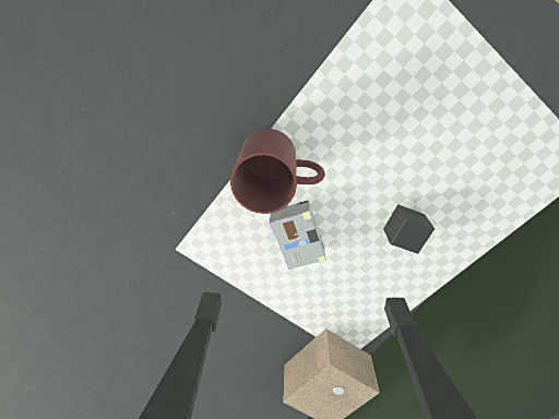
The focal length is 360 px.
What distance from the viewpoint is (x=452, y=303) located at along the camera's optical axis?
2.955 feet

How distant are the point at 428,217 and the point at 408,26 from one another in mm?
268

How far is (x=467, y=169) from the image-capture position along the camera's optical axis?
51.1 cm

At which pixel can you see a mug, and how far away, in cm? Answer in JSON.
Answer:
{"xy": [269, 174], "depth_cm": 51.9}

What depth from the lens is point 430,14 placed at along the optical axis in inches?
16.74

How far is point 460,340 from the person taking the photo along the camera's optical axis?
82.8 cm

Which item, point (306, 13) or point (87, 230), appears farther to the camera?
point (87, 230)

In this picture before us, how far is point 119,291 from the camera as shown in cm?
63.4

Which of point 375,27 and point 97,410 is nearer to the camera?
point 375,27

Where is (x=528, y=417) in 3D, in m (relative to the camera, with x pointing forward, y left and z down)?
(0.625, -0.431, 0.359)

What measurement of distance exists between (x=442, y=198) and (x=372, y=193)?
10.3 centimetres

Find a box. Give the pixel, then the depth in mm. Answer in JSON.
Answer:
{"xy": [297, 235], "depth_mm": 525}

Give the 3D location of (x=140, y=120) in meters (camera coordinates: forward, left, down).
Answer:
(0.494, 0.190, -0.121)

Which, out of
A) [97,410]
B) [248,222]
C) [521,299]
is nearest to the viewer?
[248,222]

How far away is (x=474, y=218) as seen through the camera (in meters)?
0.546

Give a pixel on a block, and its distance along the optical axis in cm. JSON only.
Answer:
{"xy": [408, 229], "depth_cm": 50.6}

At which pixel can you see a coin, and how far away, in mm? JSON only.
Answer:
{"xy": [337, 390], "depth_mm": 611}

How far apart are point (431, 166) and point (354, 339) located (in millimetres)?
349

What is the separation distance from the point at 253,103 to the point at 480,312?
27.52 inches

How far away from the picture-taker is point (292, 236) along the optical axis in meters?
0.526

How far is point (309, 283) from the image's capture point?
611 millimetres
